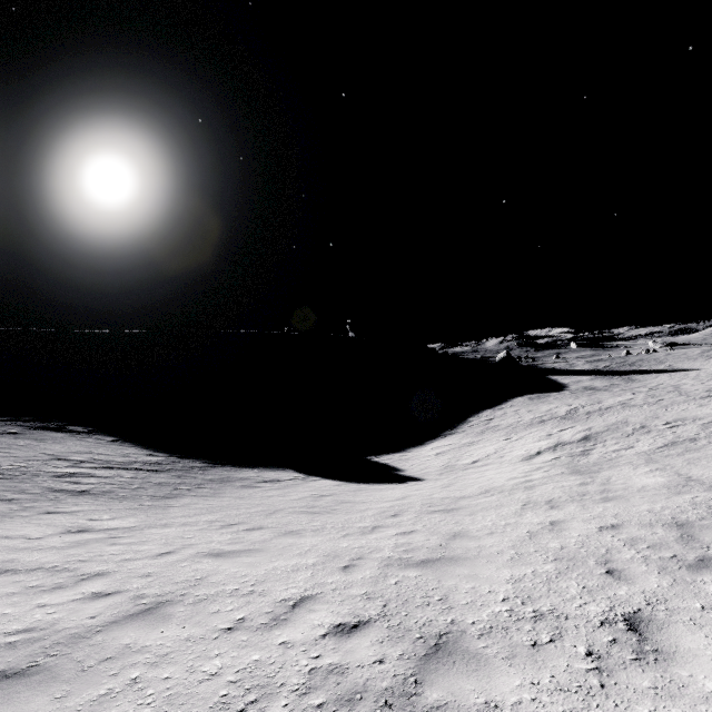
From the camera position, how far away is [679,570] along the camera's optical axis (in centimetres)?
505

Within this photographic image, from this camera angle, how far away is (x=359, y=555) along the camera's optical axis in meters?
6.96

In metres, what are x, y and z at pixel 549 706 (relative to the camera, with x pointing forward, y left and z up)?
(3.01, -1.63, -2.96)

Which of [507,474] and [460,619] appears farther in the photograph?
[507,474]

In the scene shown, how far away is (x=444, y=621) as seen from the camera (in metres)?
4.44

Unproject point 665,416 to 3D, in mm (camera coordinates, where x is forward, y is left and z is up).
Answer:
(19922, -17338, -3393)

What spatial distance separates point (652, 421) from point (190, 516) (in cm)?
2308

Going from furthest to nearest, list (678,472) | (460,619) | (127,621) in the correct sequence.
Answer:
(678,472) > (127,621) > (460,619)

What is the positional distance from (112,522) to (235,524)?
3869mm

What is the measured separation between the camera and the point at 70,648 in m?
4.27

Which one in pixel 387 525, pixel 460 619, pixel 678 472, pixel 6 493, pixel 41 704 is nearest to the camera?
pixel 41 704

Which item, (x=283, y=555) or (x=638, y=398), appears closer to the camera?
(x=283, y=555)

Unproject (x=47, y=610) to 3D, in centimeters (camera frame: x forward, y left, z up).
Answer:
(516, 447, -368)

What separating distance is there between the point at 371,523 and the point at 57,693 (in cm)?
708

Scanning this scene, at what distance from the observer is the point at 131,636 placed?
448 cm

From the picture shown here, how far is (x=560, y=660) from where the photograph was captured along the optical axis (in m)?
3.55

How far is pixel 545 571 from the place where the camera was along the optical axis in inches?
218

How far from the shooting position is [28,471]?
16812mm

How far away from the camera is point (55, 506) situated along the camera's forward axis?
1211 centimetres

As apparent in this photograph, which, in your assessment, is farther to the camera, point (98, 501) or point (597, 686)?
point (98, 501)

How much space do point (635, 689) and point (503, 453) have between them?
18.1 metres

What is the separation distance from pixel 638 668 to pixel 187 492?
16062 mm

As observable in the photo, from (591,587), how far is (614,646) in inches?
53.8
